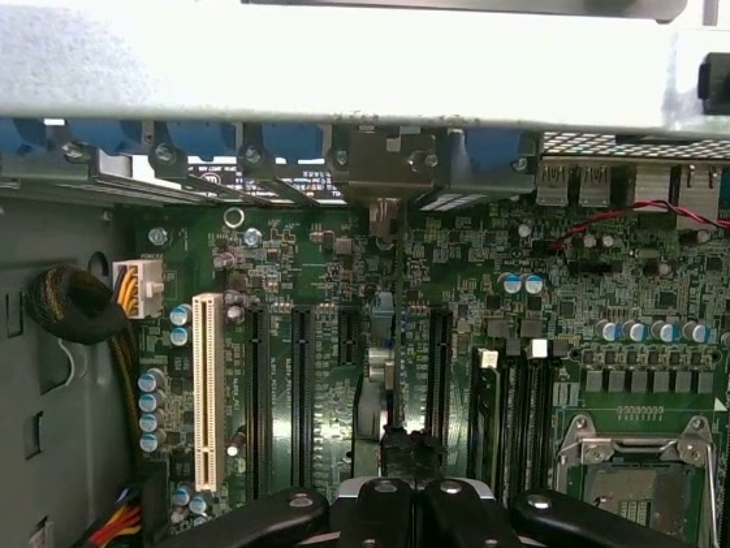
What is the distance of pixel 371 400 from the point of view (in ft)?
0.548

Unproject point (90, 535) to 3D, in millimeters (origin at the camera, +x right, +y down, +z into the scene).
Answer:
(-103, 98, 191)

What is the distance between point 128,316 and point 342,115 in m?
0.161

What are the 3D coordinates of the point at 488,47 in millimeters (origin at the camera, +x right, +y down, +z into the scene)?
(18, -34, 76)

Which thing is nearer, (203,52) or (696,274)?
(203,52)

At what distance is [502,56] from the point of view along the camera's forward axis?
0.250 feet

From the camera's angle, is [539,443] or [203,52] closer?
[203,52]

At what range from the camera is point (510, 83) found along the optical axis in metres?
0.077

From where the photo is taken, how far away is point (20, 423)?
16.9cm

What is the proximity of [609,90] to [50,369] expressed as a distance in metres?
0.194

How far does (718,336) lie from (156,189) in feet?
0.800

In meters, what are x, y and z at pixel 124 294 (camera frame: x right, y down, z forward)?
(-0.093, 0.008, 0.201)

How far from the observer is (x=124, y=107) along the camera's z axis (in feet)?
0.256

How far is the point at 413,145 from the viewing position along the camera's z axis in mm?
116

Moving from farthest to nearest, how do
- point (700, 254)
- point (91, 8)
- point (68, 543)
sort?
point (700, 254), point (68, 543), point (91, 8)

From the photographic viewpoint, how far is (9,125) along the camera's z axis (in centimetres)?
10.6

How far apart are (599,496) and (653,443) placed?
3.6cm

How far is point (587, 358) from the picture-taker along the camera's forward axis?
0.229 meters

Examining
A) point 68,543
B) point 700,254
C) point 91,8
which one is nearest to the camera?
point 91,8

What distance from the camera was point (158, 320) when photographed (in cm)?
23.2

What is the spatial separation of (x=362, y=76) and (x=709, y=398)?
0.788 ft

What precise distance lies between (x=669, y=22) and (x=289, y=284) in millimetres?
218

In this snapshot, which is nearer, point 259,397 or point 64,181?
point 64,181
